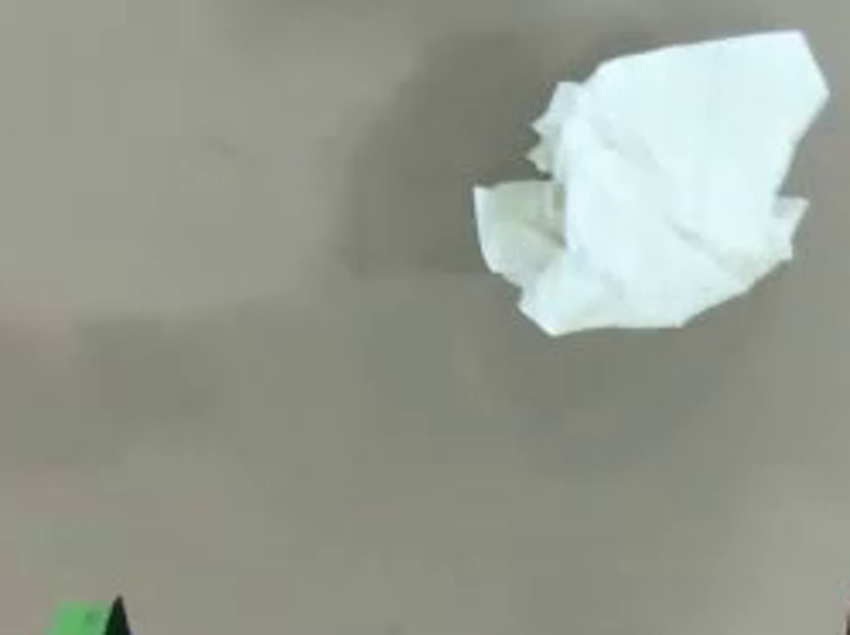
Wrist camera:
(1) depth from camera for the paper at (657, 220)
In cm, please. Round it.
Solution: about 20 centimeters
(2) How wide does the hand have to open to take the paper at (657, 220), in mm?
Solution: about 55 millimeters
